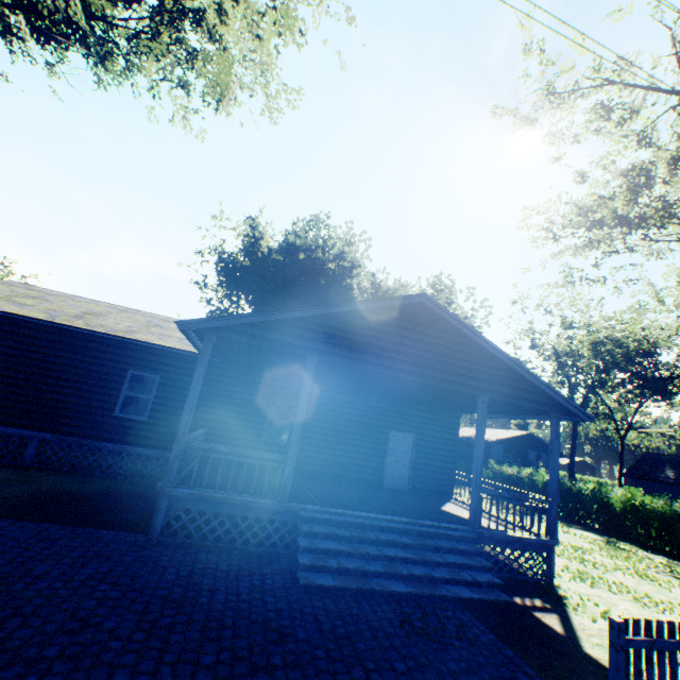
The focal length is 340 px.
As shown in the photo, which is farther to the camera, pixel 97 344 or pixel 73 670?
pixel 97 344

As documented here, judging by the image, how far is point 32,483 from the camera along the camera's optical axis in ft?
30.1

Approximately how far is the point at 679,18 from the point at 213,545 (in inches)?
835

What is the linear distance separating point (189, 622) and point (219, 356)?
25.6 ft

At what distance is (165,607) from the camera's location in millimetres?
4910

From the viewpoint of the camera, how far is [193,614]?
4863 mm

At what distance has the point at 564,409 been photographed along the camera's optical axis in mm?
10023

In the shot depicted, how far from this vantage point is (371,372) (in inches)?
358

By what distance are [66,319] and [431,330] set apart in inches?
459

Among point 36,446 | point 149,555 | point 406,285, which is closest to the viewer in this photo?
point 149,555

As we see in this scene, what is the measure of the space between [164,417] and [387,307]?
8.65 meters

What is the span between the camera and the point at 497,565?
28.8ft

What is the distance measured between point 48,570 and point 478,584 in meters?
8.50

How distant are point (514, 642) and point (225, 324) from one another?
7.99 meters

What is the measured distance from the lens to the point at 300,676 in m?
4.07

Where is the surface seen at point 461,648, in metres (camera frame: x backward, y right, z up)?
(-5.26, 1.88, -4.77)

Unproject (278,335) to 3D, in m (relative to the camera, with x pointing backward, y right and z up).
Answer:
(-8.43, -1.51, 0.12)

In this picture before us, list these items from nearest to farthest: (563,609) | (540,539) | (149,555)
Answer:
(149,555) → (563,609) → (540,539)

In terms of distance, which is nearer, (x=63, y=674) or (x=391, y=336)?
(x=63, y=674)

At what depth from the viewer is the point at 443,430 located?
570 inches

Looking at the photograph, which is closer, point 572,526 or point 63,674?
point 63,674

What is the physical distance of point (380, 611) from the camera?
233 inches

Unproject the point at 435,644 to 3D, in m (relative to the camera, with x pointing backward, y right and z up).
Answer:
(-5.24, 1.47, -4.69)
